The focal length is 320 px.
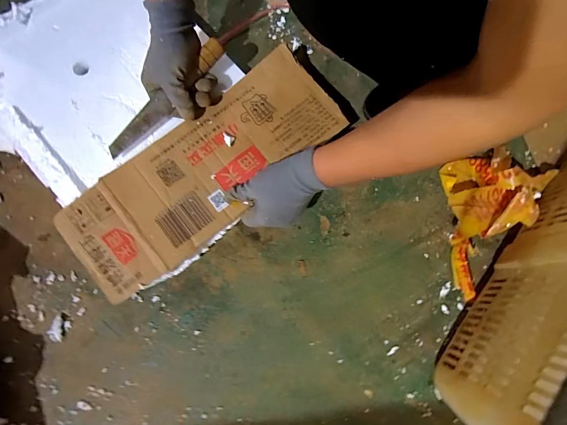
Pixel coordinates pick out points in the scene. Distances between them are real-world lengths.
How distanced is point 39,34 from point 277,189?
0.430m

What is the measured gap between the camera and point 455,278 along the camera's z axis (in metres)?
0.441

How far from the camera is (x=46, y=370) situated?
16.49 inches

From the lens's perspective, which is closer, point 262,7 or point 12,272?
point 12,272

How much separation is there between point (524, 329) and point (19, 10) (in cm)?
74.3

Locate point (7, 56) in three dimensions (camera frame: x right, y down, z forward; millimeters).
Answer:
(-396, -225, 462)

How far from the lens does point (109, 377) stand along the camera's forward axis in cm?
41.7

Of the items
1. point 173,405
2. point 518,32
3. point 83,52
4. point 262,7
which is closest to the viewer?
point 518,32

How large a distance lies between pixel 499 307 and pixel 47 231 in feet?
1.947

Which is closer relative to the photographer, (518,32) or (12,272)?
(518,32)

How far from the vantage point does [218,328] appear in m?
0.433

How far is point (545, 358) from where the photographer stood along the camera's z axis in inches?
10.26

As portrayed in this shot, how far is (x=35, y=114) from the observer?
0.446 meters

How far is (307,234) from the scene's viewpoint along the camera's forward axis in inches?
17.79

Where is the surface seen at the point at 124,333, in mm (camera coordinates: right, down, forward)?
(-213, 161, 429)

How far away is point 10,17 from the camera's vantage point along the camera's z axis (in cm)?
47.0

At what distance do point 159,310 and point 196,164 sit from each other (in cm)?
20.4

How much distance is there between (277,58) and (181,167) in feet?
0.670

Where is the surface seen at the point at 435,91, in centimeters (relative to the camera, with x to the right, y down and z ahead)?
(12.2, -9.7, 25.8)

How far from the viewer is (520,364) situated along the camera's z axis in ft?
0.916

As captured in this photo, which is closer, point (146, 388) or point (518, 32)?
point (518, 32)

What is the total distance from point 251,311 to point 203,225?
13.4cm

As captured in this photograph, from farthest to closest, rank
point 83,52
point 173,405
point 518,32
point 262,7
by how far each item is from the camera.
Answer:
point 262,7, point 83,52, point 173,405, point 518,32
